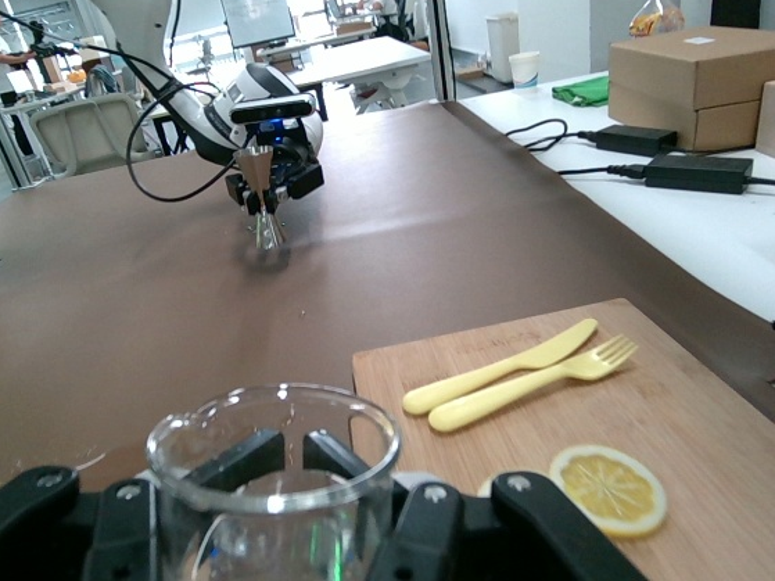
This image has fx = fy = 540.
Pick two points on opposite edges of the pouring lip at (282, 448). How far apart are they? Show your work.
Physical size ≈ 6.4 cm
Edge pixels: (150, 465), (399, 434)
Size in pixels = √((399 - 150)² + (465 - 434)²) = 251 px
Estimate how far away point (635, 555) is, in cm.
26.2
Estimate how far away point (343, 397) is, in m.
0.174
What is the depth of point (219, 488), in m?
0.141
